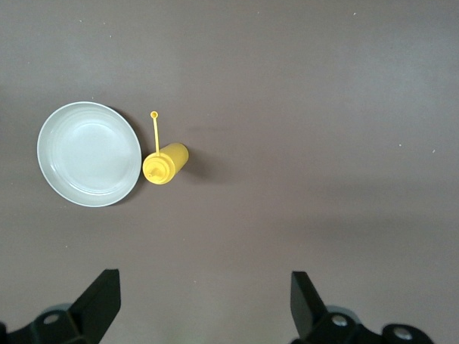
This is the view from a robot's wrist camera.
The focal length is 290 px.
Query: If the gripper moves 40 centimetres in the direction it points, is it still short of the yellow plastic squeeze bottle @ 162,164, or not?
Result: no
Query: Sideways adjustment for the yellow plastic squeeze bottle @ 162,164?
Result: 3.1 inches to the left
